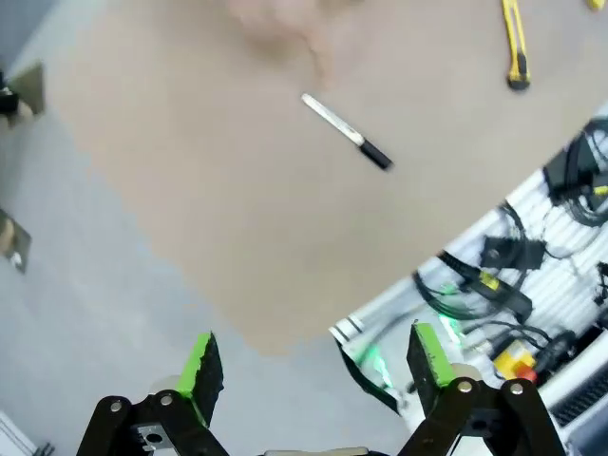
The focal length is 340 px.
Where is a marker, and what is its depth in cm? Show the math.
Pixel: (370, 151)
Opposite edges: (304, 94), (389, 167)
Apparent size = √((389 − 304)² + (167 − 94)²) = 112 px
Physical size ≈ 13.7 cm
Distance from the camera = focal length × physical size ÷ apparent size = 340 × 13.7 ÷ 112 = 41.6 cm
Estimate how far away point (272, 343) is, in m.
0.490
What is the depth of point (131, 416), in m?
0.083
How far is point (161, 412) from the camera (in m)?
0.085
